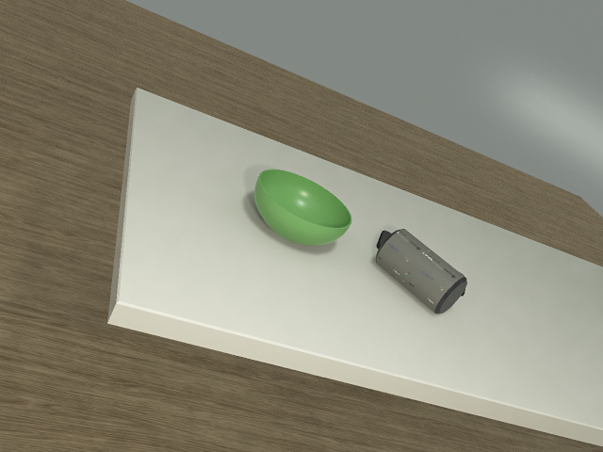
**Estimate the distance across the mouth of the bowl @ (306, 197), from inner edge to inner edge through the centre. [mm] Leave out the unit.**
140

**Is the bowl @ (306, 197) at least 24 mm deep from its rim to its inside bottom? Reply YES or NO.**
YES.

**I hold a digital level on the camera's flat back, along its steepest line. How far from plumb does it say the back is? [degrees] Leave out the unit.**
24

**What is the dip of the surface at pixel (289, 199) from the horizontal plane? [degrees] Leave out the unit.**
48

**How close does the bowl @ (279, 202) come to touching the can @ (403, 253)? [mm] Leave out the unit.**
58

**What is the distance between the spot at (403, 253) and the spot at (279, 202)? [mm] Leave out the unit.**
196

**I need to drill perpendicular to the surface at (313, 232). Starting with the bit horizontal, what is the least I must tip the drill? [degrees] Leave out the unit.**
10

